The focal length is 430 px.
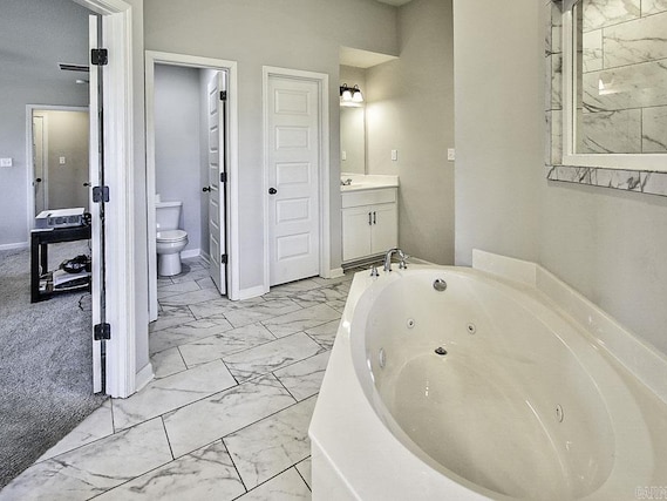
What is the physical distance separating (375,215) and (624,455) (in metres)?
4.00

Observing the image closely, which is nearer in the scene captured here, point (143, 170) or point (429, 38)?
point (143, 170)

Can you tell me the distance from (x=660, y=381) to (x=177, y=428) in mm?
1864

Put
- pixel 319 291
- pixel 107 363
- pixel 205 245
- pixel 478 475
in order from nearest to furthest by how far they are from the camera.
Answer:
pixel 478 475 → pixel 107 363 → pixel 319 291 → pixel 205 245

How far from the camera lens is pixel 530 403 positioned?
1.94m

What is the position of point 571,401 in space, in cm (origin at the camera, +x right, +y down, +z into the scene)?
(88, 56, 157)

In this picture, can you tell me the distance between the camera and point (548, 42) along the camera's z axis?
2004 mm

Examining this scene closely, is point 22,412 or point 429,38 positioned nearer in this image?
point 22,412

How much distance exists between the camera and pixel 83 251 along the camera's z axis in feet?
20.2

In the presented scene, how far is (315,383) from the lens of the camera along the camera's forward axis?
2.38 metres

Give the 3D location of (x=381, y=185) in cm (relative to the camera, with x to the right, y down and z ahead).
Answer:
(55, -74, 493)

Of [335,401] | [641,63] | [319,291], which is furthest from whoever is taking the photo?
[319,291]

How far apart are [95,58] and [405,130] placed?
11.3ft

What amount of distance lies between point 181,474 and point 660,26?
263cm

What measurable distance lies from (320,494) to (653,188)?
1266 millimetres

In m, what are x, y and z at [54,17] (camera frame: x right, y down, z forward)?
(-3.61, -3.02, 5.57)

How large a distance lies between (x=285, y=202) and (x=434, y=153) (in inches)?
66.4

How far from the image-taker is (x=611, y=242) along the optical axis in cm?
156

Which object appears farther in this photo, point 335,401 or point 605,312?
point 605,312

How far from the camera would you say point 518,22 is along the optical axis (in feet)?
7.40

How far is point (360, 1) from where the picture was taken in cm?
450

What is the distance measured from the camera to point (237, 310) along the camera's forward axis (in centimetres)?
362

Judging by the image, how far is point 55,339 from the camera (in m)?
3.00
